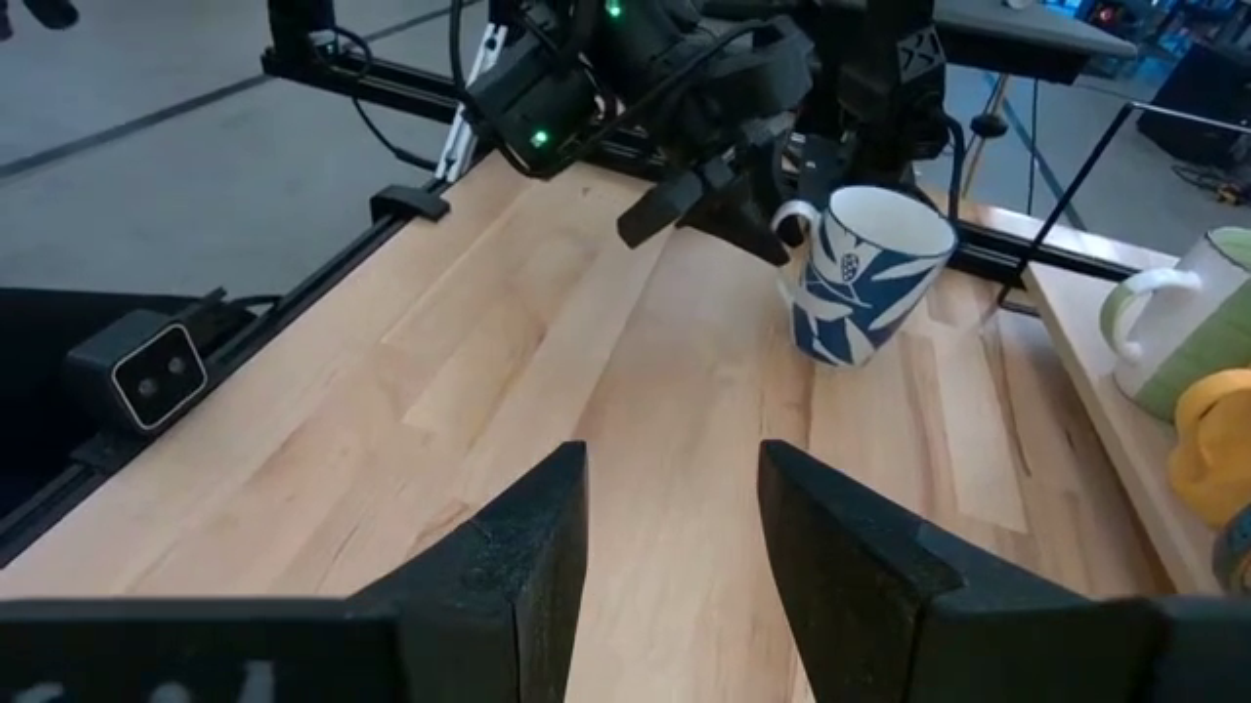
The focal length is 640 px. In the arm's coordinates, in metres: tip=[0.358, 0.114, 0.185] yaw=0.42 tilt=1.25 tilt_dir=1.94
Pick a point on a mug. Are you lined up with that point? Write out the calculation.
Mug: pixel (841, 289)
Where the gripper would land, going straight down: below the picture
Gap right in the picture ≈ 0.158 m
Gap up in the picture ≈ 0.281 m
Picture right, in the arm's axes = (cos(yaw), sin(yaw)) = (cos(0.42), sin(0.42)) = (0.913, 0.408)
Picture up, in the arm's axes = (-sin(yaw), cos(yaw)) = (-0.408, 0.913)
Move = gap right × picture right + gap up × picture up = 0.158 × (0.913, 0.408) + 0.281 × (-0.408, 0.913) = (0.030, 0.321) m
Target = tip + move = (0.358, 0.114) + (0.030, 0.321) = (0.388, 0.435) m
Length of the move = √(0.030² + 0.321²) = 0.322 m
Lined up (within 0.02 m)? 0.322 ≥ 0.02, so no
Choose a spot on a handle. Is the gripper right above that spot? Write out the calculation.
Handle: pixel (1158, 280)
Where the gripper would land, going straight down: below the picture
Gap right in the picture ≈ 0.322 m
Gap up in the picture ≈ 0.243 m
Picture right, in the arm's axes = (cos(yaw), sin(yaw)) = (cos(0.42), sin(0.42)) = (0.913, 0.408)
Picture up, in the arm's axes = (-sin(yaw), cos(yaw)) = (-0.408, 0.913)
Move = gap right × picture right + gap up × picture up = 0.322 × (0.913, 0.408) + 0.243 × (-0.408, 0.913) = (0.195, 0.353) m
Target = tip + move = (0.358, 0.114) + (0.195, 0.353) = (0.553, 0.467) m
Length of the move = √(0.195² + 0.353²) = 0.403 m
Lined up (within 0.02 m)? 0.403 ≥ 0.02, so no
